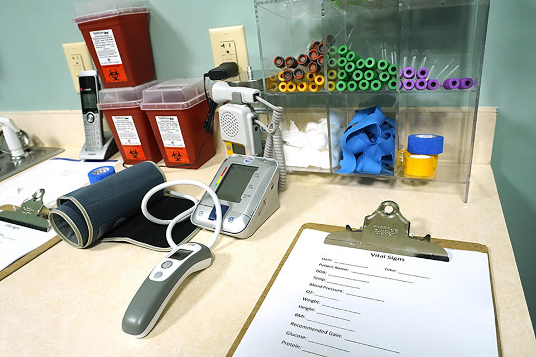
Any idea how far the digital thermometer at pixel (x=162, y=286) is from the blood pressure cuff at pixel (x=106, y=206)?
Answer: Roughly 18.2 cm
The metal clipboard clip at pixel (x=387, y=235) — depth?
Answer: Roughly 58.0 cm
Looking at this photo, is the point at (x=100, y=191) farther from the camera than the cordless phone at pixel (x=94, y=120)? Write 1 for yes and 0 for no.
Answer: 0
